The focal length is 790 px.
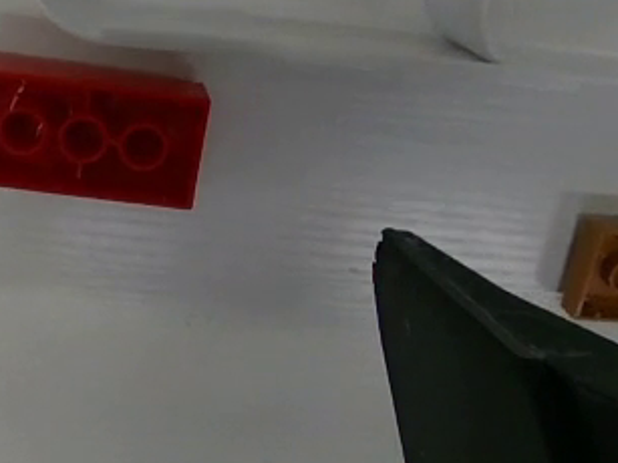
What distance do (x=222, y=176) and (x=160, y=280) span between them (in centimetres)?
3.9

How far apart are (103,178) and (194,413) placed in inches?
3.92

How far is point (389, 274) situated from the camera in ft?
0.467

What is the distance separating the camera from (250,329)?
0.852 feet

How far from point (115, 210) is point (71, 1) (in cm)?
6.4

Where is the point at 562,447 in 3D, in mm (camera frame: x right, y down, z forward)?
(23, 20, 80)

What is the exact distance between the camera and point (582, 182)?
261mm

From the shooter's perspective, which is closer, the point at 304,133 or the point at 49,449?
the point at 304,133

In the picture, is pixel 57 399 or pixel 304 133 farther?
pixel 57 399

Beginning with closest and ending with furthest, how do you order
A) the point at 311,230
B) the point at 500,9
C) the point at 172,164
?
the point at 172,164, the point at 500,9, the point at 311,230

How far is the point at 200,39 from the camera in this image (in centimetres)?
21.4

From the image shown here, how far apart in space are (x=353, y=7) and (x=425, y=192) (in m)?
0.063

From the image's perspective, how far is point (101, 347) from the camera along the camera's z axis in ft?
0.823

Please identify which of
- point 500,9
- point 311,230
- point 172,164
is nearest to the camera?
point 172,164

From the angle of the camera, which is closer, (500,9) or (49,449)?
(500,9)

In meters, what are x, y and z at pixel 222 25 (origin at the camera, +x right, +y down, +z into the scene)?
(-0.024, -0.057, 0.214)

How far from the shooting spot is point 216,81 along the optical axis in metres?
0.222

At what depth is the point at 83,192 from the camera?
0.205 m

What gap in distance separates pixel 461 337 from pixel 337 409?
0.181m

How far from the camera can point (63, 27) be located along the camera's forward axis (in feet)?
0.648

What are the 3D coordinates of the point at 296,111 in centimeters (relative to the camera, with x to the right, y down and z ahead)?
(-0.4, -3.5, 23.1)

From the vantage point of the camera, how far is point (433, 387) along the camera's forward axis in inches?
4.69

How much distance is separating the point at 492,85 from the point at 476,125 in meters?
0.013
